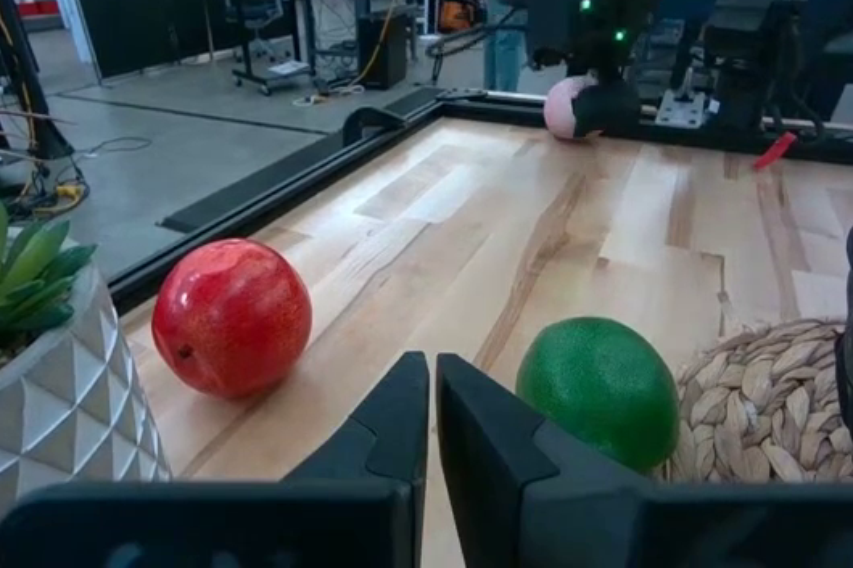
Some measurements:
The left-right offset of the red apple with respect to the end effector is eighty-four millimetres left.
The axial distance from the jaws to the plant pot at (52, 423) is thirty-four millimetres.
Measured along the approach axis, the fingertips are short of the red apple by one hundred thirty-one millimetres.
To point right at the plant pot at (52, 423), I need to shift one hundred ten millimetres left and thirty-seven millimetres down.
